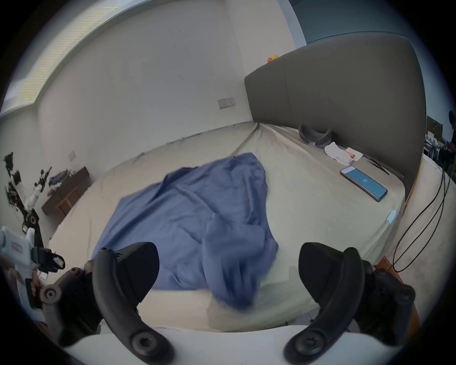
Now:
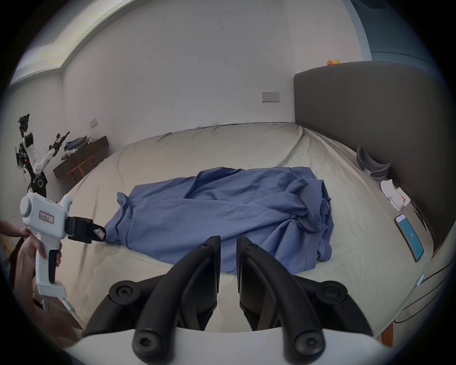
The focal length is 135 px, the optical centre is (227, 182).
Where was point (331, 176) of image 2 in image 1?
[273, 154]
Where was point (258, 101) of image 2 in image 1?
[215, 108]
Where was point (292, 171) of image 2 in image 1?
[236, 157]
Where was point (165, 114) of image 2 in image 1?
[136, 137]
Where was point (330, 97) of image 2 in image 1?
[274, 89]
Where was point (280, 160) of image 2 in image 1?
[230, 153]
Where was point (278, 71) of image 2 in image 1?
[229, 78]
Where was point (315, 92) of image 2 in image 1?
[262, 89]
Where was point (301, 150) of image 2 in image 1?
[251, 142]
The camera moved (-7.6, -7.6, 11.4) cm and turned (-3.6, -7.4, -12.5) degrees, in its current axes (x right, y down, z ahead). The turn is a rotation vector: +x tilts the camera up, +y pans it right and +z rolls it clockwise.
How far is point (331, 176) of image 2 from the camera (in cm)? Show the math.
Same point in image 1: (273, 154)
Lens distortion: too large to triangulate
Depth ~ 37.2 cm
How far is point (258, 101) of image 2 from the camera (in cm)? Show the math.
Same point in image 1: (215, 108)
Lens distortion: too large to triangulate
Depth ~ 113.2 cm
